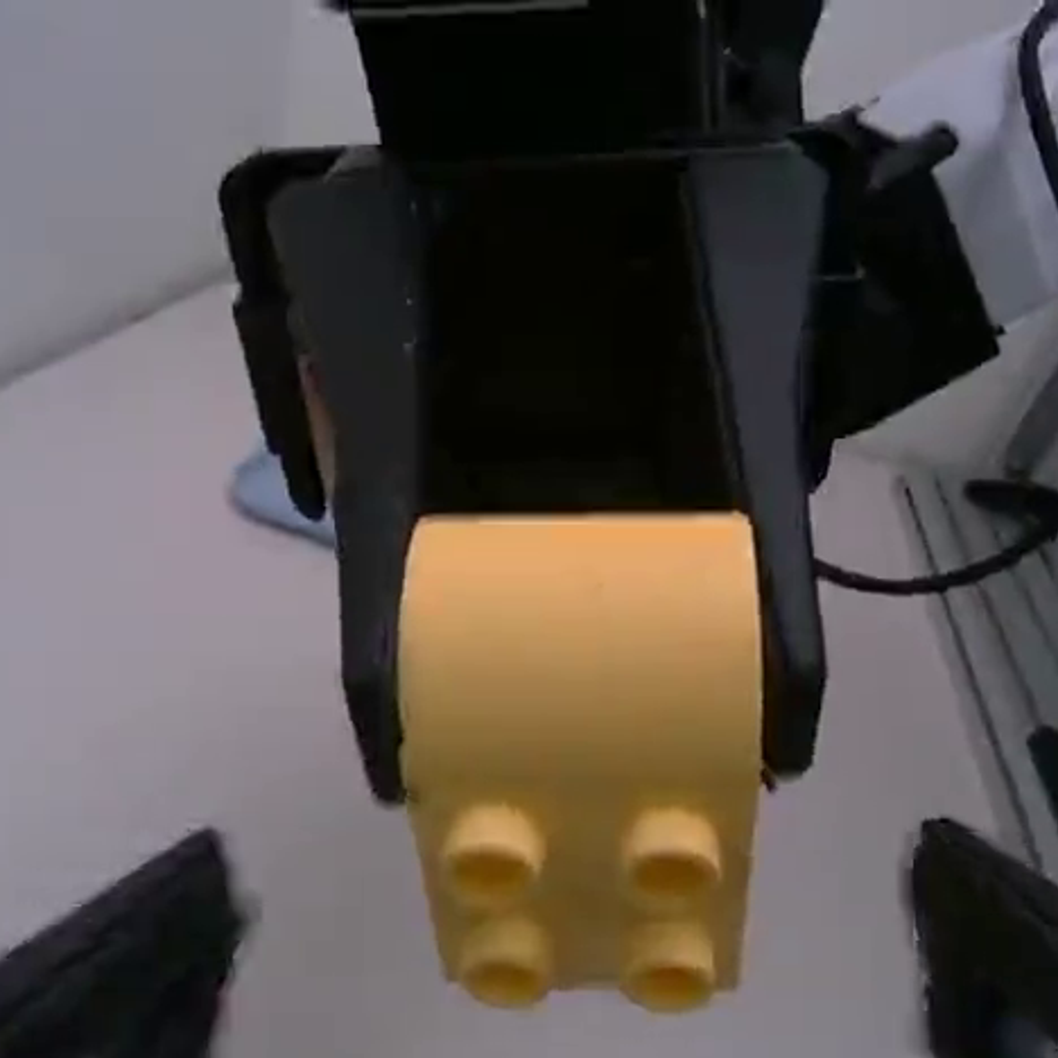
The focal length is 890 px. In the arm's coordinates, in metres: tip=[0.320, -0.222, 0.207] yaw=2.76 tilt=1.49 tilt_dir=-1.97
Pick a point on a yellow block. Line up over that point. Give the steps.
Yellow block: pixel (582, 656)
Where the gripper would land: (575, 871)
Offset right in the image ≈ -0.007 m
Offset up in the image ≈ -0.006 m, ignoring height (the point only appears above the landing spot because of the viewpoint)
Image right, in the arm's axes = (cos(yaw), sin(yaw)) = (cos(2.76), sin(2.76)) = (-0.928, 0.372)
Image up, in the arm's axes = (-sin(yaw), cos(yaw)) = (-0.372, -0.928)
Move = offset right × image right + offset up × image up = -0.007 × (-0.928, 0.372) + (-0.006) × (-0.372, -0.928) = (0.009, 0.003) m
Target = tip + move = (0.320, -0.222) + (0.009, 0.003) = (0.329, -0.219) m
Length of the move = √(0.009² + 0.003²) = 0.009 m
Lined up before moving (within 0.02 m)? 0.009 < 0.02, so yes
